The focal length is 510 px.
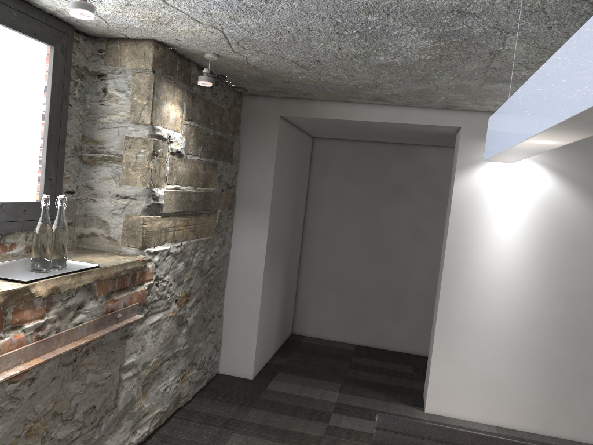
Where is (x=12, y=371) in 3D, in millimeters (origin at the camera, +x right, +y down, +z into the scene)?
(-954, 501, 1724)

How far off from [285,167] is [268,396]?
1761mm

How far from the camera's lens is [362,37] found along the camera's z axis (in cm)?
213

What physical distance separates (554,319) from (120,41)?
10.4 ft

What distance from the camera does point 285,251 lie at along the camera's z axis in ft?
14.8

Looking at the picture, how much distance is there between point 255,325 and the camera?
392 cm

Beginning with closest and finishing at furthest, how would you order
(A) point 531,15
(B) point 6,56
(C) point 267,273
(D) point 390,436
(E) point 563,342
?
(D) point 390,436
(A) point 531,15
(B) point 6,56
(E) point 563,342
(C) point 267,273

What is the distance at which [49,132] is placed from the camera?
7.74 feet

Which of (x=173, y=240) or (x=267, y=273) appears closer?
(x=173, y=240)

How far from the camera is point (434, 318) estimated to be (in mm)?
3821

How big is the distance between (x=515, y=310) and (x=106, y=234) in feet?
8.78

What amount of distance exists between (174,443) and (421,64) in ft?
7.92

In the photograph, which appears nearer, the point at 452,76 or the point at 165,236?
the point at 452,76

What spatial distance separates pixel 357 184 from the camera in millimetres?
5064

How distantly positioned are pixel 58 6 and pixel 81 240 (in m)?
1.13

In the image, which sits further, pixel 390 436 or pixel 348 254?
pixel 348 254

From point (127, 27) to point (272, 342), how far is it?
2.90 m

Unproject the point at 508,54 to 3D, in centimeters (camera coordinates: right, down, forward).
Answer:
(89, -70, 215)

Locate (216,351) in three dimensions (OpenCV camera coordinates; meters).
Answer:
(-0.60, 0.98, 3.89)

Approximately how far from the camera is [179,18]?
7.03ft

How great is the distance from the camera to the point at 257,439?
3.04 m

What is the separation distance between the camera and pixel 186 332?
10.7 feet

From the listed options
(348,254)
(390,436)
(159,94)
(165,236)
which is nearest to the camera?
(390,436)
